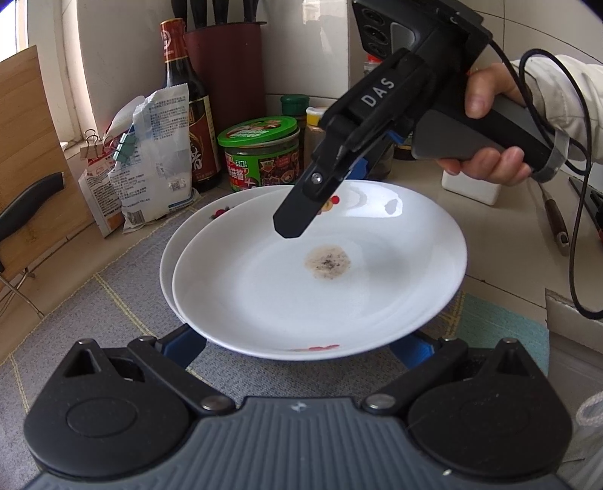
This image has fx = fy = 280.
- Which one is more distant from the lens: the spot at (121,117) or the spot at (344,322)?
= spot at (121,117)
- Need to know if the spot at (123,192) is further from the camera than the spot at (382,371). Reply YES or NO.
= YES
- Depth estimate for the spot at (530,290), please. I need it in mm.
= 211
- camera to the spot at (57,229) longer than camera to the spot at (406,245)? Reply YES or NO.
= YES
